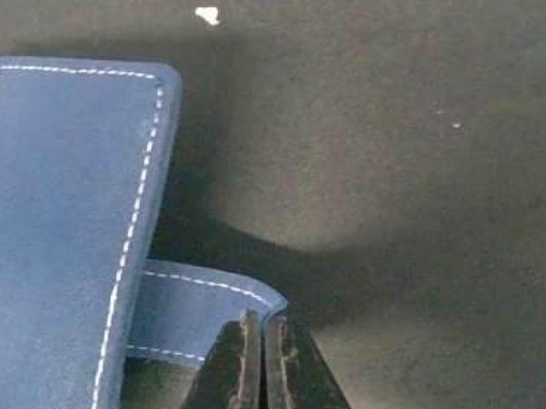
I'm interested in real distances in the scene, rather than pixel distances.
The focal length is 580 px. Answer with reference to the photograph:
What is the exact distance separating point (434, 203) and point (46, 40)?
11.2 cm

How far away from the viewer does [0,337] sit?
13.0cm

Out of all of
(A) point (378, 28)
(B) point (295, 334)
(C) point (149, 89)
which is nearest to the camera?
(B) point (295, 334)

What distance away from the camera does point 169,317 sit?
0.430 feet

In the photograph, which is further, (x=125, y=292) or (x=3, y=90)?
(x=3, y=90)

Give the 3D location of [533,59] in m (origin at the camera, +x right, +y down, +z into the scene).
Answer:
(0.058, -0.033, 0.129)

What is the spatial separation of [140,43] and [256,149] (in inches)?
1.70

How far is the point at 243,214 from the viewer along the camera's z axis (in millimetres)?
143

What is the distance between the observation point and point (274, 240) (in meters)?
0.141

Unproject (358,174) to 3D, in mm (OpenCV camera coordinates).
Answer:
(20, -7, 137)

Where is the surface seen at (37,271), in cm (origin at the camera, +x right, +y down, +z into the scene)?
(-5.2, 1.5, 12.6)

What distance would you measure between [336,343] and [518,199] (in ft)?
0.172

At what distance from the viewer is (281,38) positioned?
14.1 centimetres

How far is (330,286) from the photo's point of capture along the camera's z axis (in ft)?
0.454

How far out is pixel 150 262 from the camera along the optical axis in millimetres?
131

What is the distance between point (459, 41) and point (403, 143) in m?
0.027

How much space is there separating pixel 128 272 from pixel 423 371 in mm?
69

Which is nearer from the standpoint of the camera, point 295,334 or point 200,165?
point 295,334

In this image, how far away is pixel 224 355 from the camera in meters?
0.080

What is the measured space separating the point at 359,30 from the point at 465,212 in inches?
1.94

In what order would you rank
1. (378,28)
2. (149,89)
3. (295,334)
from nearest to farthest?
(295,334), (149,89), (378,28)

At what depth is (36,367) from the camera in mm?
124
